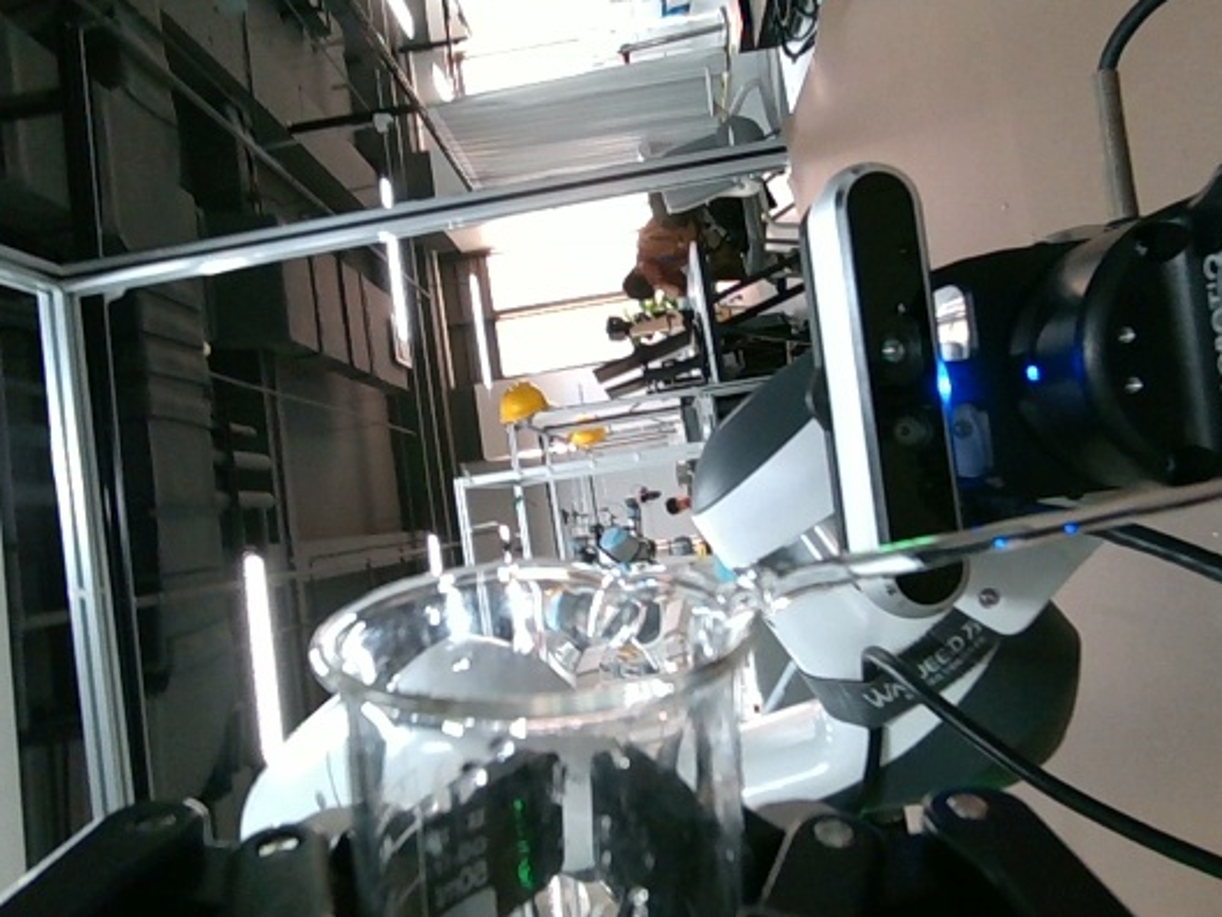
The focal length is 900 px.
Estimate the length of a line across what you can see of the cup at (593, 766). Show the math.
Actual size ≈ 4.4 cm
Edges: (350, 766), (739, 766)
Size in the image = 739 − 350 = 389 px
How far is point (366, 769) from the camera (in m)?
0.10
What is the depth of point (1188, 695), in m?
0.49
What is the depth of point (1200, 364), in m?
0.18
